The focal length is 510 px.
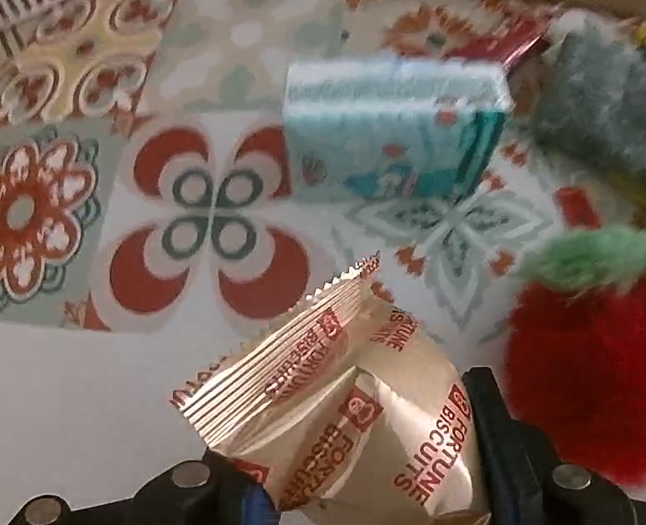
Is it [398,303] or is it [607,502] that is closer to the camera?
[607,502]

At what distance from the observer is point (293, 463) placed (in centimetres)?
8.2

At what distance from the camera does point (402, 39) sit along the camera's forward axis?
232 mm

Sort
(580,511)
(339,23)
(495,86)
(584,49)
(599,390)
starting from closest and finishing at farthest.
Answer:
1. (580,511)
2. (599,390)
3. (495,86)
4. (584,49)
5. (339,23)

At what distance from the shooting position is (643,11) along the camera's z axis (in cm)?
23.6

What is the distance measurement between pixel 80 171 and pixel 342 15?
14.9cm

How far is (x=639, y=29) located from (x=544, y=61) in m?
0.070

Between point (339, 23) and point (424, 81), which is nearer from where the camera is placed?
point (424, 81)

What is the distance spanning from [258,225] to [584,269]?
0.118 metres

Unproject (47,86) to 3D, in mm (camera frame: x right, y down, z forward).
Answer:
(-147, -90, 230)

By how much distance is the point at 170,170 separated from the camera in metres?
0.205

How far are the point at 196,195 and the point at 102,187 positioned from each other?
4.4 cm

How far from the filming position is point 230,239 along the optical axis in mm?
191

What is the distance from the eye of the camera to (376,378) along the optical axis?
0.279ft

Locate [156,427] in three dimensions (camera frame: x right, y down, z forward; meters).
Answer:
(-0.058, 0.056, 0.164)

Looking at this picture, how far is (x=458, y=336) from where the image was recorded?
0.569ft

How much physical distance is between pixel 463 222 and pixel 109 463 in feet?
0.521

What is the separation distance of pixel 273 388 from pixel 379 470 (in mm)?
23

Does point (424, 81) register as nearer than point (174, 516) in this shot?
No

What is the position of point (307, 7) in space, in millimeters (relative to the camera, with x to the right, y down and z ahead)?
(-11, -132, 243)

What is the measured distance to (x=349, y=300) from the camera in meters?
0.104

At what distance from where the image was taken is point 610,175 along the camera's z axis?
0.190 meters

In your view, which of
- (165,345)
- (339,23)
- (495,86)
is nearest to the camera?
(495,86)
